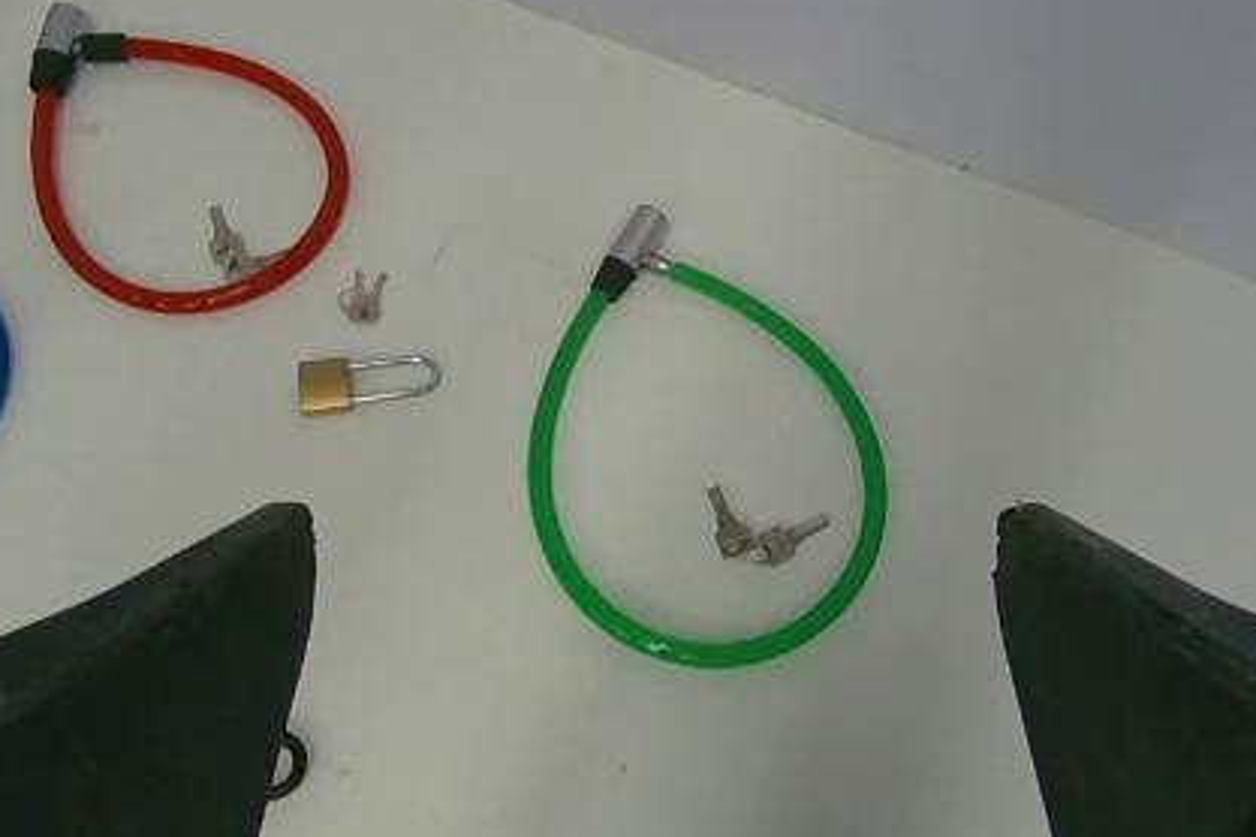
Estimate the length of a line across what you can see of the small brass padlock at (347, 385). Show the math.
Real size ~ 7.2 cm
Edge pixels: (298, 387), (437, 382)
Size in pixels = sqrt((437 - 298)**2 + (387 - 382)**2) = 139 px
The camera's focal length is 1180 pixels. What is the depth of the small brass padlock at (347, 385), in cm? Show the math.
Depth = focal length * real size / size in pixels = 1180 * 7.2 / 139 = 61.1 cm
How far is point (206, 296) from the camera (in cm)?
65.0
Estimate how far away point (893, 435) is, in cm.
63.5
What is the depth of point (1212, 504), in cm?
62.4
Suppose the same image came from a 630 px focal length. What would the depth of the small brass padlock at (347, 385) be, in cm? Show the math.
Depth = focal length * real size / size in pixels = 630 * 7.2 / 139 = 32.6 cm
